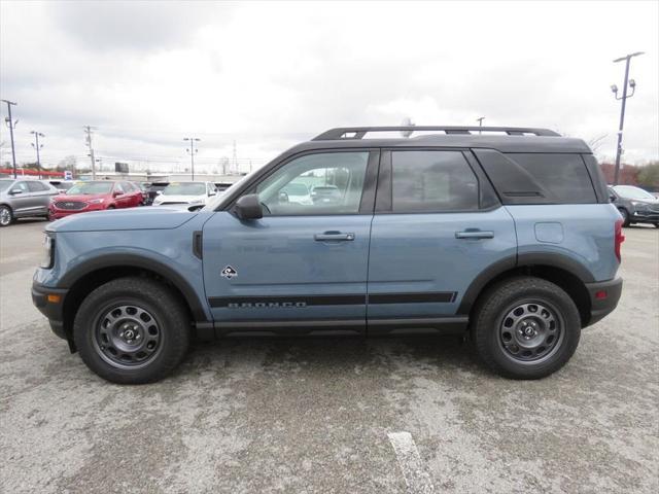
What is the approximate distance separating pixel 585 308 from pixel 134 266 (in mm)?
3443

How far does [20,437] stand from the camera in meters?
2.44

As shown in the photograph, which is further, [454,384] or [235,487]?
[454,384]

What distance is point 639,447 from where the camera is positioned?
2.38m

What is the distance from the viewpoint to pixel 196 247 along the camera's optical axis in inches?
115

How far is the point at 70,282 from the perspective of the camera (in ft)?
9.74

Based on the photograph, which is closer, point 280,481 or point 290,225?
point 280,481

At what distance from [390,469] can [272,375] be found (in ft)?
4.26

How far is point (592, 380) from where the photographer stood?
3.17 metres

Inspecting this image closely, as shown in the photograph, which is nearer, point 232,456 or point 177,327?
point 232,456

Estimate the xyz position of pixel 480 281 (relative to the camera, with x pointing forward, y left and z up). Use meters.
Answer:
(3.02, -1.12, -0.26)

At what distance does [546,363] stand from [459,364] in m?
0.65

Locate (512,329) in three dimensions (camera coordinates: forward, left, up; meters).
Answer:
(3.11, -1.39, -0.63)

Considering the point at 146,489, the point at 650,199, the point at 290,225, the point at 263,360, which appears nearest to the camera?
the point at 146,489

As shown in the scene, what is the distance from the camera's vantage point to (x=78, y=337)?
298 centimetres

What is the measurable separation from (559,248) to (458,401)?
1349 mm

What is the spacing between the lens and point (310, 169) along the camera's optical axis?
122 inches

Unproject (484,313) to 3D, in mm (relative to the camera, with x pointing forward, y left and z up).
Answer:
(3078, -1169, -501)

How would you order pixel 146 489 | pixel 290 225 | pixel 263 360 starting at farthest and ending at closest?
1. pixel 263 360
2. pixel 290 225
3. pixel 146 489

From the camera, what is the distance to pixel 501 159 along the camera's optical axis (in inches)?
123

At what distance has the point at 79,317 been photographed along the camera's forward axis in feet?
9.68

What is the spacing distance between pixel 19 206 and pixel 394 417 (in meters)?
16.4

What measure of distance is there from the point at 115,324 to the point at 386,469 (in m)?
2.16
